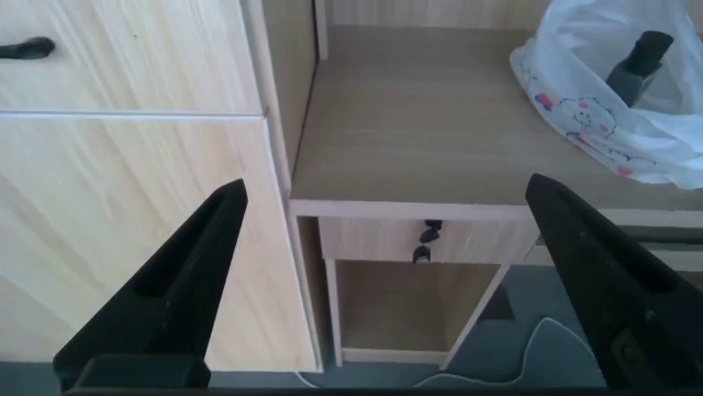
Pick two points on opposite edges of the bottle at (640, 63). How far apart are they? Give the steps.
Physical span ≈ 3.6 cm
Edge pixels: (630, 55), (654, 74)
Span in the image = √((654 − 630)² + (74 − 55)²) = 31 px
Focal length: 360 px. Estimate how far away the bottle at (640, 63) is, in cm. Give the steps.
Depth = focal length × physical span / span in the image = 360 × 3.6 / 31 = 41.8 cm
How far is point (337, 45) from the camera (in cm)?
67.3
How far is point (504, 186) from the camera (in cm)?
44.3
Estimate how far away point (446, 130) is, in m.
0.513
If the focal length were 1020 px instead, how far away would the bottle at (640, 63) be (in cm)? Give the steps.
Depth = focal length × physical span / span in the image = 1020 × 3.6 / 31 = 118.5 cm
